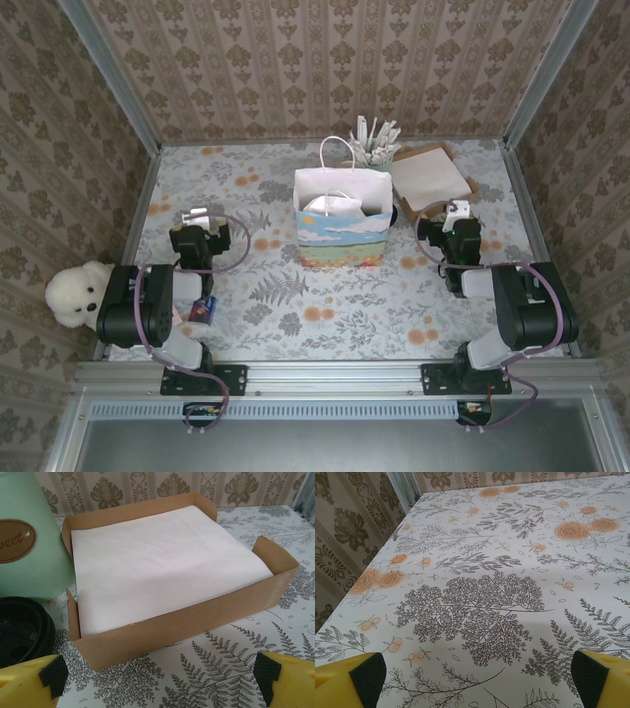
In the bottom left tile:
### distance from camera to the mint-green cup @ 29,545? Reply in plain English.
The mint-green cup @ 29,545 sits 19.2 centimeters from the camera.

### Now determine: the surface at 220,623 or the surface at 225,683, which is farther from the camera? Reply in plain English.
Looking at the surface at 220,623 and the surface at 225,683, the one further back is the surface at 220,623.

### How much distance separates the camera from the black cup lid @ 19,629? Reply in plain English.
Seen from the camera, the black cup lid @ 19,629 lies at a depth of 18.5 centimeters.

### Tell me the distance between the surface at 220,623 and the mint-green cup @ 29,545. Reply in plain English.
In the real scene, the surface at 220,623 and the mint-green cup @ 29,545 are separated by 20.7 centimeters, point to point.

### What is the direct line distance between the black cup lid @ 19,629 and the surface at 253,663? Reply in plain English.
Straight-line distance, the black cup lid @ 19,629 to the surface at 253,663: 22.4 centimeters.

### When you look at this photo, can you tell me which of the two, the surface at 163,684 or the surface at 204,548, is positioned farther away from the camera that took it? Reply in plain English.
Out of the surface at 163,684 and the surface at 204,548, the one further from the camera is the surface at 204,548.

